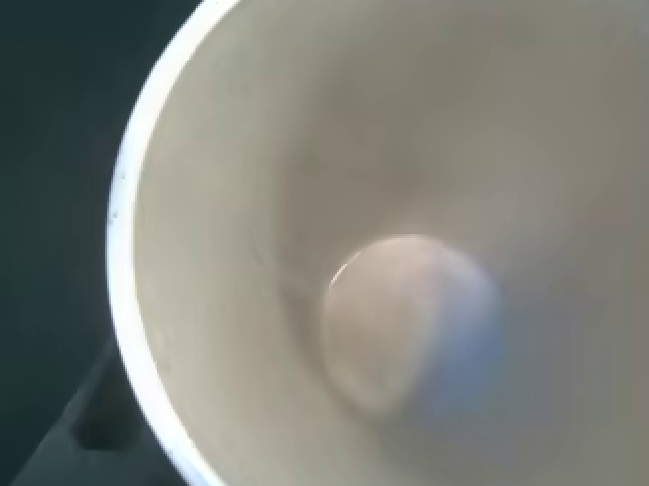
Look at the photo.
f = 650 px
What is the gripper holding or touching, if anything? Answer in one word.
Unclear
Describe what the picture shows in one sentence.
A blurry close-up looks into a pale, round, cup-like object with a bright white rim and a rounded shape in its middle, against a dark background.
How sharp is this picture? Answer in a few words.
Blurry and lacking detail
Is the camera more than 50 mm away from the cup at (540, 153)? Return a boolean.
True
